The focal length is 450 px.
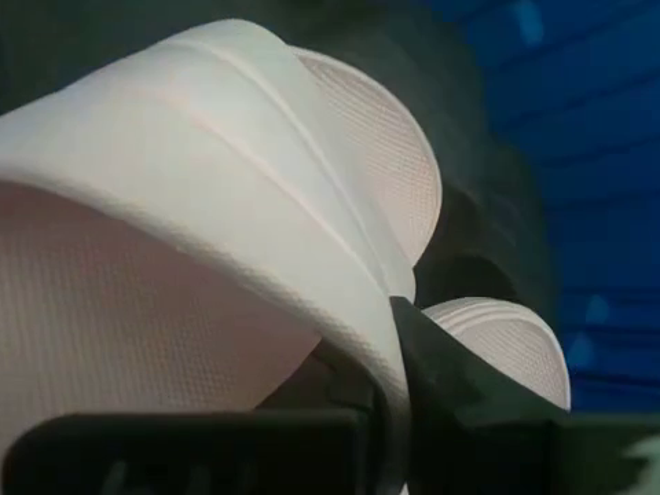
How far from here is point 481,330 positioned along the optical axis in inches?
5.44

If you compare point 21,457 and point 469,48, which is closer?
point 21,457

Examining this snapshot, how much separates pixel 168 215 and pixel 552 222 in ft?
0.799

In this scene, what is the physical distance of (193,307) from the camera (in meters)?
0.120

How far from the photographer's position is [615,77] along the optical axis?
0.206 meters

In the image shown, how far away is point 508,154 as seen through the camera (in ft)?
0.830

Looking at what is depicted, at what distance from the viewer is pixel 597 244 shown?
0.782 ft

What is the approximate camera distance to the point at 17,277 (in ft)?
0.340

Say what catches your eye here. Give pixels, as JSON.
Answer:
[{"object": "pale pink slide", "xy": [165, 235]}]

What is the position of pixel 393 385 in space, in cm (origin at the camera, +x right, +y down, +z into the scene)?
(1.0, 2.2, 7.0)

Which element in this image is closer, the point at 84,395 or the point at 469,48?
the point at 84,395

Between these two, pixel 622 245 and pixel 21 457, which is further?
pixel 622 245

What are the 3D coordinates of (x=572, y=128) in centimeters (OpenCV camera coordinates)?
(12.9, -6.3, 23.1)

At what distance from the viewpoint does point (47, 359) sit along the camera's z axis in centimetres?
10.7

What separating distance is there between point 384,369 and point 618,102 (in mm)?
213

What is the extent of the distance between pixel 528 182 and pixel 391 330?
21.2 cm

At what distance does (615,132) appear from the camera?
0.719ft

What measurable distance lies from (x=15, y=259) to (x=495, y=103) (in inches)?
9.32
